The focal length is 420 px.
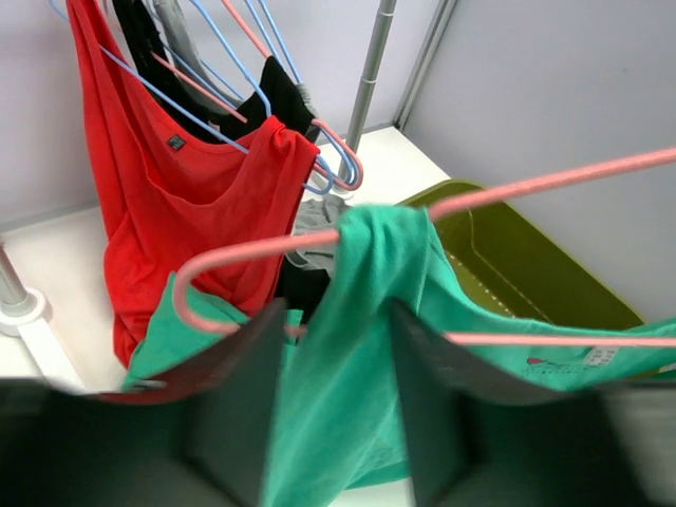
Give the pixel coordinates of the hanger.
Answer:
(528, 188)

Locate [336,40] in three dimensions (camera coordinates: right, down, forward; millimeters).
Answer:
(-7, -408, 765)

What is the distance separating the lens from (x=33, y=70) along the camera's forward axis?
19.88 inches

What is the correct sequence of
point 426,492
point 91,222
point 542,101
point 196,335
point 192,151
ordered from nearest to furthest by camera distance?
point 426,492 → point 192,151 → point 196,335 → point 91,222 → point 542,101

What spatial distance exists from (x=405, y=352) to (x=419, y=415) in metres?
0.023

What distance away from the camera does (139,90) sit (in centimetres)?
44.4

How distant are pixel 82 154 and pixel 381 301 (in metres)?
0.647

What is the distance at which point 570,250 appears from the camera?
85.7cm

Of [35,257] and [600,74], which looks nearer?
[35,257]

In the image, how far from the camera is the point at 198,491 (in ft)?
0.226

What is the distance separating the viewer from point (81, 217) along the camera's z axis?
64.9 cm

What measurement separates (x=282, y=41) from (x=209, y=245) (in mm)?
363

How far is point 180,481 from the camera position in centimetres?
6.2

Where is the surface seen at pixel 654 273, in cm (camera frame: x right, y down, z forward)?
(57.5, 2.4, 75.0)

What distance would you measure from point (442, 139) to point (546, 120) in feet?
0.852

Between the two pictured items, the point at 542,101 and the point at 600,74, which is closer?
the point at 600,74

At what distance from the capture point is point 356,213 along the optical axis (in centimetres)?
13.4

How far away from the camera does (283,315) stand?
14.2cm
